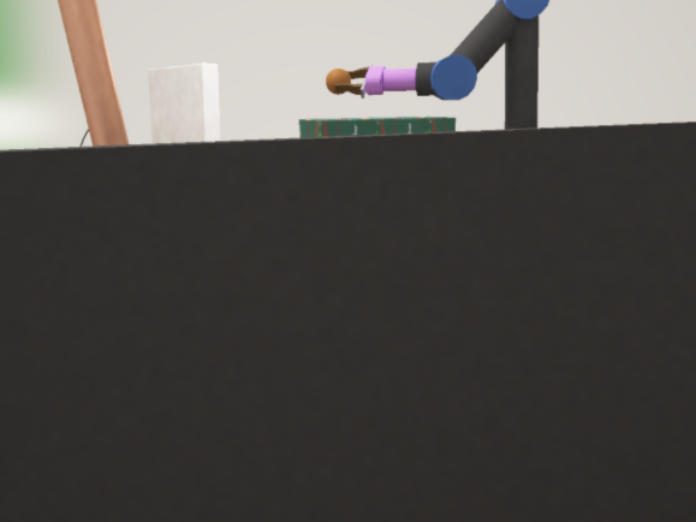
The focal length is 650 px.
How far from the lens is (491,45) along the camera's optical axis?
1334mm

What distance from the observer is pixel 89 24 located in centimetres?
70.2

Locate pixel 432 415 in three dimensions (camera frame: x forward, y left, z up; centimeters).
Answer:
(70.8, -9.0, -16.6)

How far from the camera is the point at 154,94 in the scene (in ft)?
8.250

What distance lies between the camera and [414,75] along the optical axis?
1.354m

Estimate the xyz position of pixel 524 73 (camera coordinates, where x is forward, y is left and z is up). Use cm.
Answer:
(137.3, -37.2, 39.6)

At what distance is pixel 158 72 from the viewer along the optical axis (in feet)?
8.045

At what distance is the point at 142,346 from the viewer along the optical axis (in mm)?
494

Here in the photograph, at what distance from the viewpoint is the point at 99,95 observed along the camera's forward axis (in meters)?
0.717

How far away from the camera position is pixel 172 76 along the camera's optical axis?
2339 mm

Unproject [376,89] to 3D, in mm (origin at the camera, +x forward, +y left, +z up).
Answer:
(1370, -61, 366)

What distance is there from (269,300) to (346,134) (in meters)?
0.301

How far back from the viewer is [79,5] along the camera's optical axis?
0.695 meters
